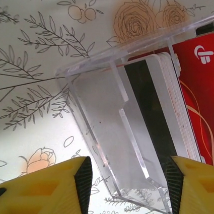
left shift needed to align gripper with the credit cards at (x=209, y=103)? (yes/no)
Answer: no
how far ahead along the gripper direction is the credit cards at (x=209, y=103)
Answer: 31 mm
